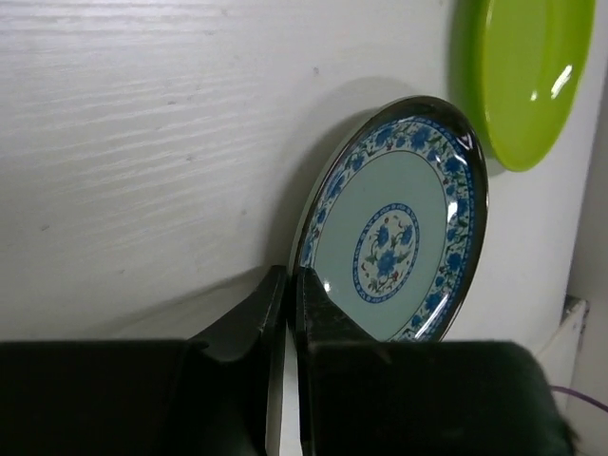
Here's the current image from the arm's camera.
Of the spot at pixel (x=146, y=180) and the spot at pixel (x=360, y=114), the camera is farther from the spot at pixel (x=360, y=114).
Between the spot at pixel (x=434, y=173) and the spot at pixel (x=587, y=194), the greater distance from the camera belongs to the spot at pixel (x=587, y=194).
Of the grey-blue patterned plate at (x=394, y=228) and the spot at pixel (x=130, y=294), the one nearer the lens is the spot at pixel (x=130, y=294).
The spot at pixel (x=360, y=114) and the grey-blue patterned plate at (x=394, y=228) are 59 millimetres apart.
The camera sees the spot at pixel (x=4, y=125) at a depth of 88 millimetres.
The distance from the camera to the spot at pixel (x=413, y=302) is 215 millimetres.
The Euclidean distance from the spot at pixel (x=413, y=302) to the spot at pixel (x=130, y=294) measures 155 millimetres.
